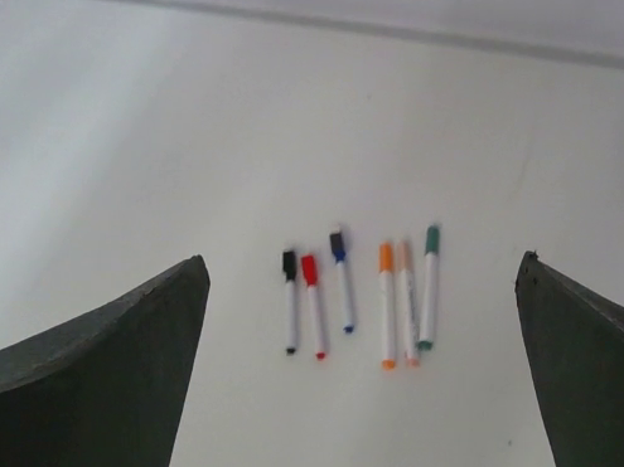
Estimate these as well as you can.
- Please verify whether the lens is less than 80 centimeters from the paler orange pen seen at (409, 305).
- yes
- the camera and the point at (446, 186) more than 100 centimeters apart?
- no
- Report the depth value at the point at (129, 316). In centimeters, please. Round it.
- 11 centimeters
